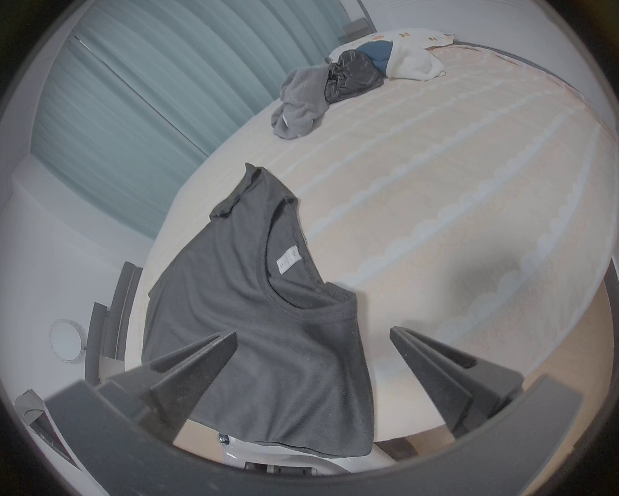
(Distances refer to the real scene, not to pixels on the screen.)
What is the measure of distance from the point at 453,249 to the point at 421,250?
0.03m

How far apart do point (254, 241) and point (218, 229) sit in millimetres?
145

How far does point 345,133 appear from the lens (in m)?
0.26

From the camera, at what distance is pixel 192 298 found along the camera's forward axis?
26.9 cm

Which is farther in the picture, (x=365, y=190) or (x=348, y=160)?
(x=348, y=160)

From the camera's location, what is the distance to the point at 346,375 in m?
0.11

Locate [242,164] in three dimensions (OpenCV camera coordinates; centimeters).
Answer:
(-20.5, -25.4, 46.4)

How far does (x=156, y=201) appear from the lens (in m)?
1.53

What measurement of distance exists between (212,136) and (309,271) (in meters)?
1.67

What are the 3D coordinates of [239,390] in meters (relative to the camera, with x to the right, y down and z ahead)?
(-0.080, 0.161, 0.147)

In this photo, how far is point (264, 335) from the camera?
164 millimetres

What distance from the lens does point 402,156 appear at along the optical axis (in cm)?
17.6

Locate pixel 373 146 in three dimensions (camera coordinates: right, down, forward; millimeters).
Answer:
(91, -144, 210)

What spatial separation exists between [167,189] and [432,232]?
2.23m

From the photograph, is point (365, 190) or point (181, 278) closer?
point (365, 190)

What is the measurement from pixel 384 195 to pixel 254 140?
0.57 meters

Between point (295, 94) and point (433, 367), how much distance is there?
470mm

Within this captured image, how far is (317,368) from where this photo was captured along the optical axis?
0.403 ft

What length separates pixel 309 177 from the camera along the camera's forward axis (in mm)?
250

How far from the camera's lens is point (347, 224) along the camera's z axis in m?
0.18

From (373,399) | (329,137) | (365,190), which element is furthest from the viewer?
(329,137)

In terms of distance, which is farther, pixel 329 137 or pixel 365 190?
pixel 329 137

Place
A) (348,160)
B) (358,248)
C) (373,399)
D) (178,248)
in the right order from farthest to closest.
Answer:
(178,248), (348,160), (358,248), (373,399)
